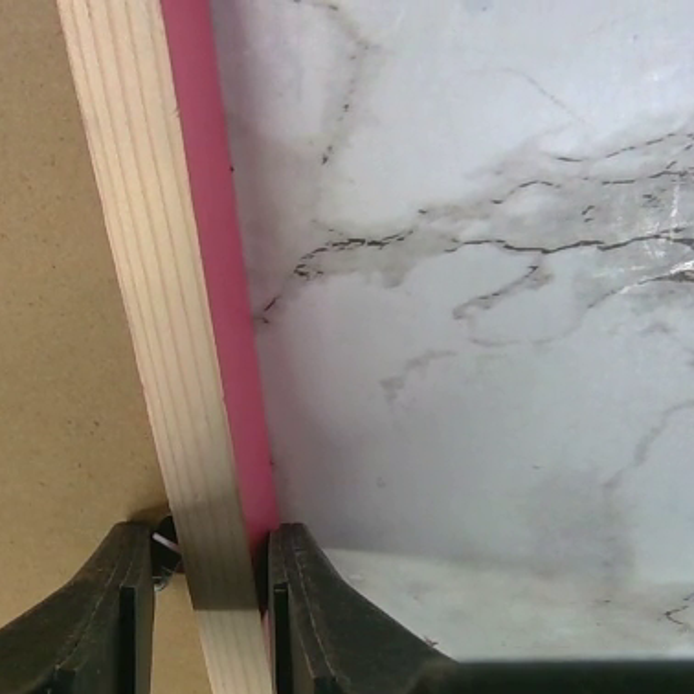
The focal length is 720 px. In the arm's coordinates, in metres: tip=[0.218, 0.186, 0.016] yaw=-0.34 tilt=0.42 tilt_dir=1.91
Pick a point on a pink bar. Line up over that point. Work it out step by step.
Pink bar: pixel (195, 133)
Spot straight below the gripper: (217, 539)
Error right in the picture ~ -0.002 m
Error up in the picture ~ 0.078 m
Picture right, in the arm's axes = (cos(yaw), sin(yaw)) = (cos(-0.34), sin(-0.34)) = (0.943, -0.333)
Picture up, in the arm's axes = (-sin(yaw), cos(yaw)) = (0.333, 0.943)
Move = error right * picture right + error up * picture up = -0.002 * (0.943, -0.333) + 0.078 * (0.333, 0.943) = (0.024, 0.074) m
Target = tip + move = (0.218, 0.186) + (0.024, 0.074) = (0.242, 0.260) m
Distance to move = sqrt(0.024**2 + 0.074**2) = 0.078 m
Lined up already (within 0.02 m)? 0.078 >= 0.02, so no
